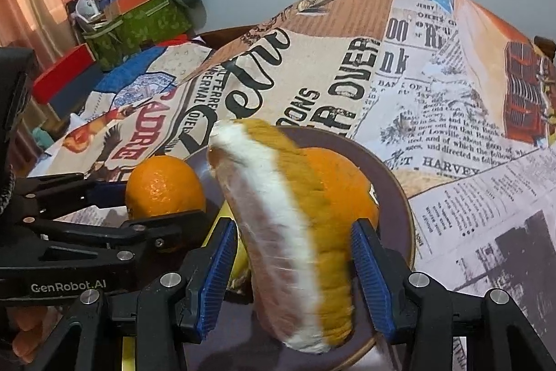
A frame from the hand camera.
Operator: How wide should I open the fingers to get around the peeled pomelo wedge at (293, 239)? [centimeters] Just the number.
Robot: 4.1
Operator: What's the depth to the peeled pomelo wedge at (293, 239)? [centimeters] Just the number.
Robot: 11.0
